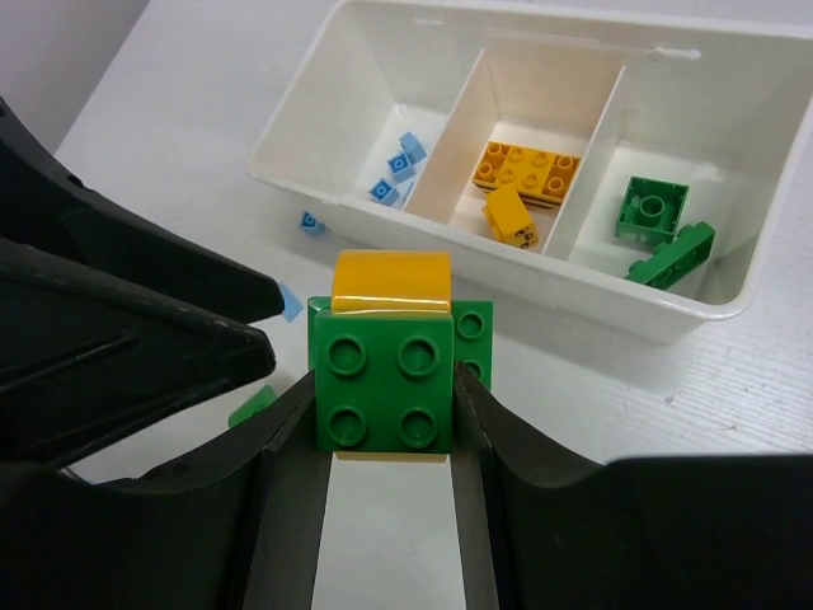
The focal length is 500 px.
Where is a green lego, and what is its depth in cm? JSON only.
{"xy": [653, 203], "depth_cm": 28.6}
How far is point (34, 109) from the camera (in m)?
0.592
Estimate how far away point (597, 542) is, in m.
0.039
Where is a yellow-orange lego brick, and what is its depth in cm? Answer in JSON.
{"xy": [512, 225], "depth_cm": 29.7}
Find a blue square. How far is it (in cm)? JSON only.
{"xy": [402, 170], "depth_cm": 36.6}
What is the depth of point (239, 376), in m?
0.136
